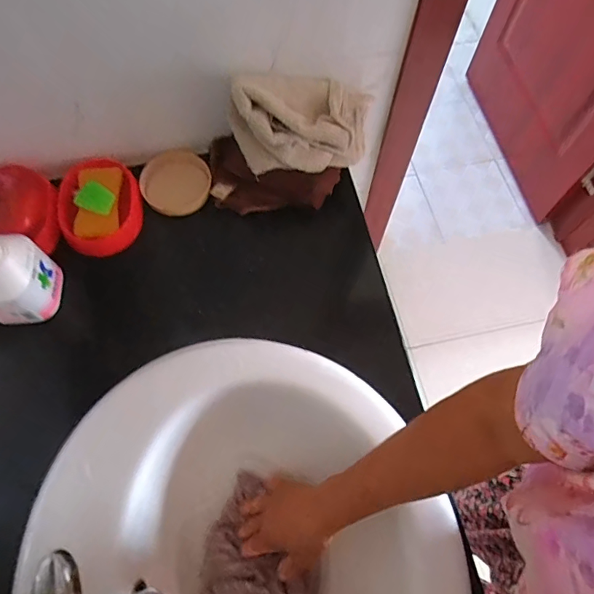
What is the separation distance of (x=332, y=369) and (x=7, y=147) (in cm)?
60.0

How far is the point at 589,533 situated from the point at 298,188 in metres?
0.49

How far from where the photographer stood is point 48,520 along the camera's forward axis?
0.47 meters

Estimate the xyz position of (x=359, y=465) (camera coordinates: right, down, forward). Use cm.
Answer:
(6.2, 16.6, 44.7)

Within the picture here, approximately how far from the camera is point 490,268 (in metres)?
1.59

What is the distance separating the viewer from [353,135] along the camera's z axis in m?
0.58

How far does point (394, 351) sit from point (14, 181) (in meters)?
0.53

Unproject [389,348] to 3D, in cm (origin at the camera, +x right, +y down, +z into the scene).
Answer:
(11.6, 6.4, 56.9)

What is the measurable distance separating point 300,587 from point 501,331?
1096mm

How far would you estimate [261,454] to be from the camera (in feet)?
2.04

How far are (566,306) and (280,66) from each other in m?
0.64

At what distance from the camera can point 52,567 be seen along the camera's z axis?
450 millimetres

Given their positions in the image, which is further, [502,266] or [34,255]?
[502,266]

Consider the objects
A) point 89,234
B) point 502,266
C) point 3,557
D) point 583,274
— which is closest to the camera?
point 583,274

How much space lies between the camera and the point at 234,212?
2.072 feet

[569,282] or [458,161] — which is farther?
[458,161]

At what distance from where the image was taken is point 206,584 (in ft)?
1.78

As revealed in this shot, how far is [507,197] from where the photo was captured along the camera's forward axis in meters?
1.63

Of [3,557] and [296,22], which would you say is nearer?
[3,557]

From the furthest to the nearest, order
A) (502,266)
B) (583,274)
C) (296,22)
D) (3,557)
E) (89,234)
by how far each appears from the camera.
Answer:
1. (502,266)
2. (296,22)
3. (89,234)
4. (3,557)
5. (583,274)

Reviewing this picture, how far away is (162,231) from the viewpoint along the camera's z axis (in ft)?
2.05

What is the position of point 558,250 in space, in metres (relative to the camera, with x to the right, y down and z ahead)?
(0.891, -0.160, 1.544)

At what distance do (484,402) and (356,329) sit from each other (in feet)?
0.74
